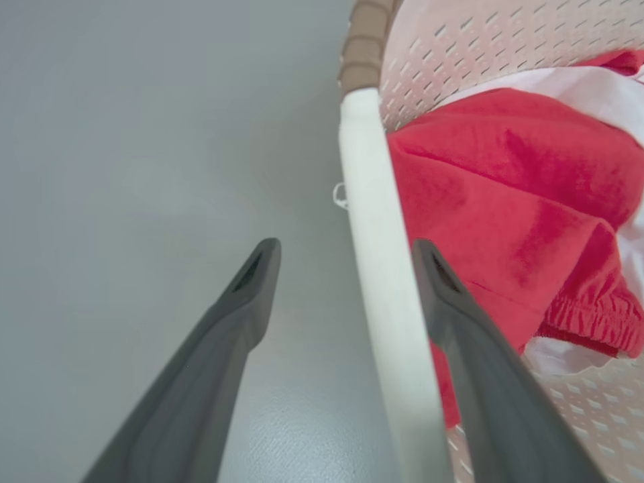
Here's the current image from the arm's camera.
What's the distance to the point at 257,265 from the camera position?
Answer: 9.7cm
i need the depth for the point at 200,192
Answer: 22.9cm
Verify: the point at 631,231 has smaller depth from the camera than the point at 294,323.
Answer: yes
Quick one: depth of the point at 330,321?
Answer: 22.6cm
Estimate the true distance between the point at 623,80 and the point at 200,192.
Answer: 24.2cm
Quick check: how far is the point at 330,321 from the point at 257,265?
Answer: 13.9cm
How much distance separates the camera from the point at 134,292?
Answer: 23.0cm
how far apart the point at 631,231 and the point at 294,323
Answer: 19.6cm
